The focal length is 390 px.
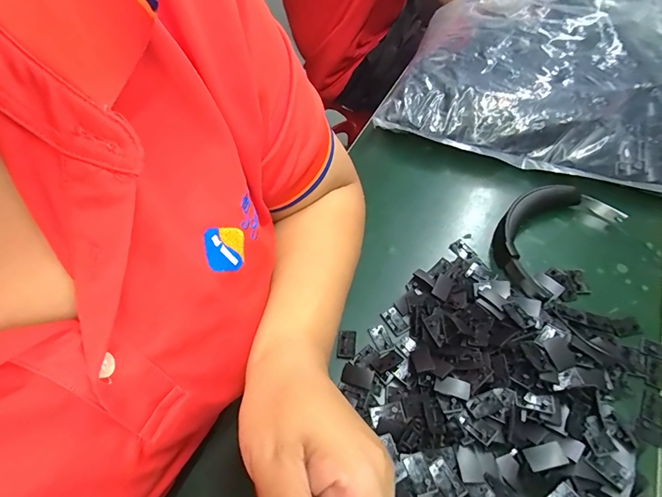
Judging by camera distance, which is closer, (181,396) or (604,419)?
(181,396)

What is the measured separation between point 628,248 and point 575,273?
0.246 ft

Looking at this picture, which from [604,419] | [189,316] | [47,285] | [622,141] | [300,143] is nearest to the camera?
[47,285]

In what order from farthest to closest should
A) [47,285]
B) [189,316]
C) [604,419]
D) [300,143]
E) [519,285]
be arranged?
[519,285], [604,419], [300,143], [189,316], [47,285]

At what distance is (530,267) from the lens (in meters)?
0.406

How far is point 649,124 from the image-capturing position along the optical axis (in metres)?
0.444

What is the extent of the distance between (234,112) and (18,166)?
3.87 inches

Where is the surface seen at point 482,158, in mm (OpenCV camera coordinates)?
(174, -105, 474)

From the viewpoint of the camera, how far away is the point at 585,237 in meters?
0.439

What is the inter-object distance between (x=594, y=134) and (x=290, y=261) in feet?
1.258

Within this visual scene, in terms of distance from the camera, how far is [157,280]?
186 millimetres

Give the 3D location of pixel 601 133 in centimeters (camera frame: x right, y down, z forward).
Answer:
(29.0, -12.4, 45.1)

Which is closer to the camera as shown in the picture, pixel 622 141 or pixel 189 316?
pixel 189 316

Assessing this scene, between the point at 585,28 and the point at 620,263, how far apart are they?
259 millimetres

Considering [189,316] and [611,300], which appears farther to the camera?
[611,300]

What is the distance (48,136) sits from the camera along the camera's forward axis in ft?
0.472

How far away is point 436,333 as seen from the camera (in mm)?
345

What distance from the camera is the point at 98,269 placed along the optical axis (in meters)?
0.160

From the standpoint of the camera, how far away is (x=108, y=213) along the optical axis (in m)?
0.155

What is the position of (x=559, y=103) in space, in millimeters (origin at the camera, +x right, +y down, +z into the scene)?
(245, -156, 446)

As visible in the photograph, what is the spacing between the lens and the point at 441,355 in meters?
0.336

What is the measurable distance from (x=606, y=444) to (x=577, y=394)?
35mm

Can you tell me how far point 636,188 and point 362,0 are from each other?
1.996 feet
